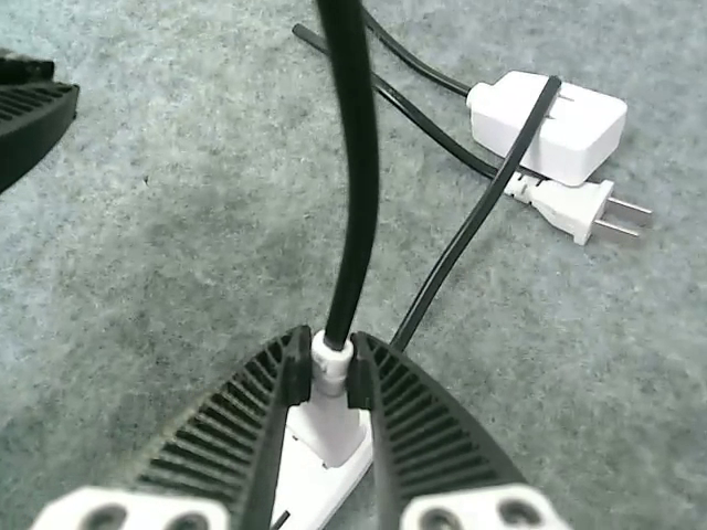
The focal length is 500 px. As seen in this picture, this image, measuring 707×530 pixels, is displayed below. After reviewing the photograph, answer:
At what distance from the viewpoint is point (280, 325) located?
0.18m

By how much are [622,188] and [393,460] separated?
0.16 meters

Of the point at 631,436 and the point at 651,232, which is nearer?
the point at 631,436

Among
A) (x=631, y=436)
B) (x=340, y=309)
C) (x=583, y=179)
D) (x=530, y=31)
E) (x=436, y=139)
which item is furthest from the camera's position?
(x=530, y=31)

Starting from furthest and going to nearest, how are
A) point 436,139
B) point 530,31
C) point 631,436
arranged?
point 530,31 → point 436,139 → point 631,436

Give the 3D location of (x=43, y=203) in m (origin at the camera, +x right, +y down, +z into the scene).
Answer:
(-0.135, -0.026, 0.210)

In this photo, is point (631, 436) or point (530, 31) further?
point (530, 31)

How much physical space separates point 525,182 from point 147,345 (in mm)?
153

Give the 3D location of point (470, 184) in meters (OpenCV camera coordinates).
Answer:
(0.042, -0.032, 0.199)

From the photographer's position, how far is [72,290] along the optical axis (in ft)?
0.63

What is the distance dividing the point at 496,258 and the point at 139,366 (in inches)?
5.33

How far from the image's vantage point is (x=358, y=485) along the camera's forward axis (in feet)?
0.52

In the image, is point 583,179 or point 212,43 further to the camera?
point 212,43

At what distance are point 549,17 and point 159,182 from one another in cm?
19.2

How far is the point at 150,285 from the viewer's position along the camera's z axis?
0.19m

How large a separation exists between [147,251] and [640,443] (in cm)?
18.7

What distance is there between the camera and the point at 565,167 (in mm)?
177

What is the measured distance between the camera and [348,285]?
4.35 inches

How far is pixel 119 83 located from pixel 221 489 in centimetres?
21.7

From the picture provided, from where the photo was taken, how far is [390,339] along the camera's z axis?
0.578 ft

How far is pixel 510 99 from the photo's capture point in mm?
190

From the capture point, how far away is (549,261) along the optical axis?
7.23 inches

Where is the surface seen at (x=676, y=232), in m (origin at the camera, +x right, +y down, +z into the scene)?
(0.115, -0.012, 0.185)
